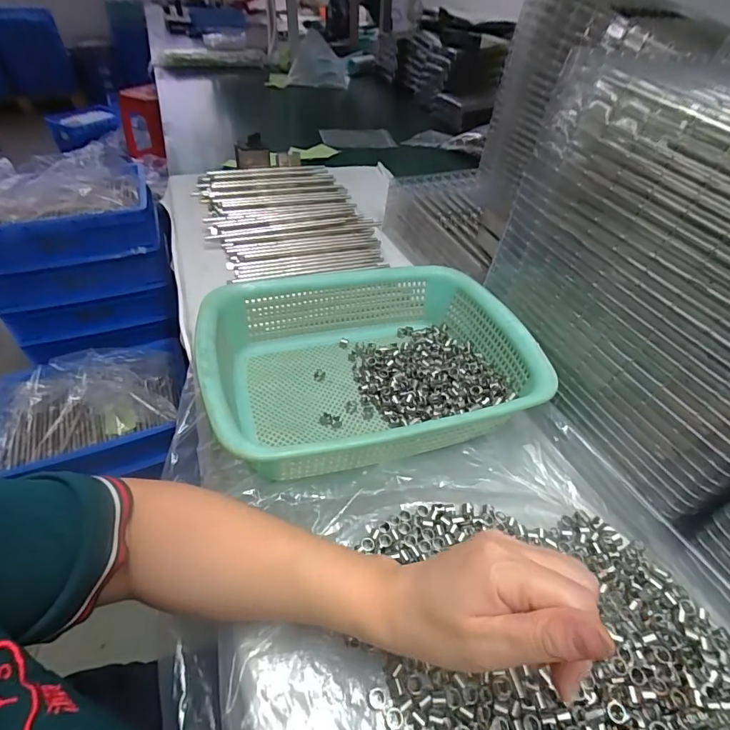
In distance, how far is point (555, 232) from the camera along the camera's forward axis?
37.1 centimetres

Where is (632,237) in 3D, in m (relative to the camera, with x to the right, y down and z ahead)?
(0.193, -0.092, 0.306)

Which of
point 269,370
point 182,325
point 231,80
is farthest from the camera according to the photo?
point 231,80

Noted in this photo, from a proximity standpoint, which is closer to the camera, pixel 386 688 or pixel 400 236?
pixel 386 688

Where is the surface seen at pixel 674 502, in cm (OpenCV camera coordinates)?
(23.4, 10.4, 32.1)

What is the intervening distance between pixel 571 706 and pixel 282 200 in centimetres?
70.0

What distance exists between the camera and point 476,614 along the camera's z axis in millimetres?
197

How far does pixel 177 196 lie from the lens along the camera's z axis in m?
0.755

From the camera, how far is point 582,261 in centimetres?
35.0

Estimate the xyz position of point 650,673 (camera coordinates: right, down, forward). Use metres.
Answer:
(0.182, 0.197, 0.271)

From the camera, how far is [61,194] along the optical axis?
3.171 ft

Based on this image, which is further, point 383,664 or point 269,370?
point 269,370

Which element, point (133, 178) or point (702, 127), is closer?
point (702, 127)

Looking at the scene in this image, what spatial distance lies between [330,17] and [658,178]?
1854mm

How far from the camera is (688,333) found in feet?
0.950

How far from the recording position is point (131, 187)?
3.454 feet

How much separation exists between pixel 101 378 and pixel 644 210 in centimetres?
103.6

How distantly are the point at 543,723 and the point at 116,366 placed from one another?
1031 mm

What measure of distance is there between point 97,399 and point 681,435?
105.1 cm

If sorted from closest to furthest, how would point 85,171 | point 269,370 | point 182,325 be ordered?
point 269,370 → point 182,325 → point 85,171

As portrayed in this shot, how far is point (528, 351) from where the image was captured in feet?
1.339

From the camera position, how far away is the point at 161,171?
1.800 metres

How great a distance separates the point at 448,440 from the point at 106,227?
3.227 feet
